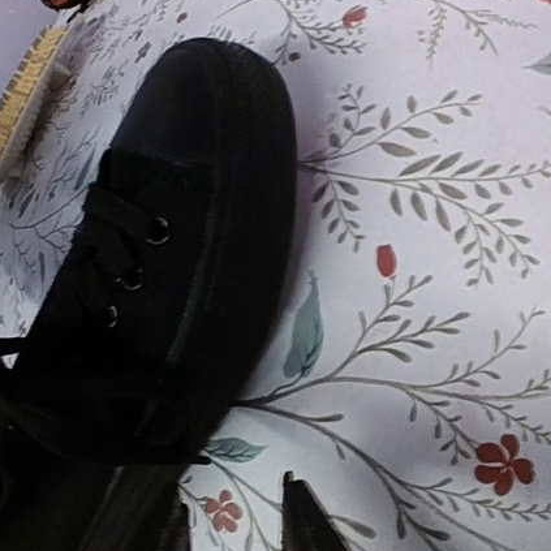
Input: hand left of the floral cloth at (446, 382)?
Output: Yes.
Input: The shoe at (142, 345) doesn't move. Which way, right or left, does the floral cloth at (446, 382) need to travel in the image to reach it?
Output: left
